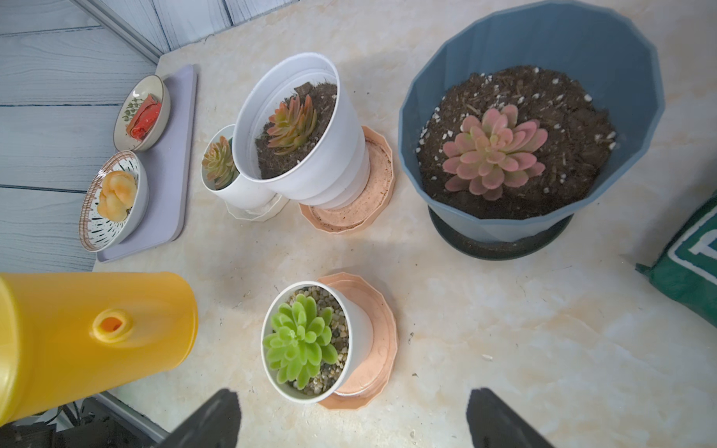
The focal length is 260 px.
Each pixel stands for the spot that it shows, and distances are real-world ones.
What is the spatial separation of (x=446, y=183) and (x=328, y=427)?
269 mm

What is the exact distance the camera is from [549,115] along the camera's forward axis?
0.611 feet

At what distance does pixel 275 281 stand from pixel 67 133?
61.1 cm

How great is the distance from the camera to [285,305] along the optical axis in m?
0.220

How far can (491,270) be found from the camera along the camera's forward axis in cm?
25.5

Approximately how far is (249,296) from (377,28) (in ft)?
1.328

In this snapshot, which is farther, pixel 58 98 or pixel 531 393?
pixel 58 98

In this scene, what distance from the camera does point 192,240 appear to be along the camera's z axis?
448 mm

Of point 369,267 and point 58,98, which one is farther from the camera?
point 58,98

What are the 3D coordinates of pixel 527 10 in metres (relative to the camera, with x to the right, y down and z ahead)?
(0.107, -0.126, 0.178)

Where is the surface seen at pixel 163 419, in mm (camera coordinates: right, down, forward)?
(-298, 278, 373)

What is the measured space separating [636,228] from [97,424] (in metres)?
0.699

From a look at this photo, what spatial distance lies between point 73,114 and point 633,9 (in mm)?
931

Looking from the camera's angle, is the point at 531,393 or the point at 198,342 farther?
the point at 198,342

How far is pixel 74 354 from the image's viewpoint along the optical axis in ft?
0.577

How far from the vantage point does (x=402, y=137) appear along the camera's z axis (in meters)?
0.191

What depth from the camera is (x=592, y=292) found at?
0.220m

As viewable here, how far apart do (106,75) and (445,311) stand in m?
0.854

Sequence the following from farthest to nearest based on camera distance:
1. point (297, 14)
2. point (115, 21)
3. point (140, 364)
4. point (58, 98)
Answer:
point (115, 21), point (58, 98), point (297, 14), point (140, 364)

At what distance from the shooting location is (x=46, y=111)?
1.773 ft

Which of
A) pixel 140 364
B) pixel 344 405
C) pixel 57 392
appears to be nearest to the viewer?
pixel 57 392

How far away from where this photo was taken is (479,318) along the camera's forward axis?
248 mm

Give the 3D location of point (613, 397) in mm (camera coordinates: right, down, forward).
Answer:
(198, 126, 197)
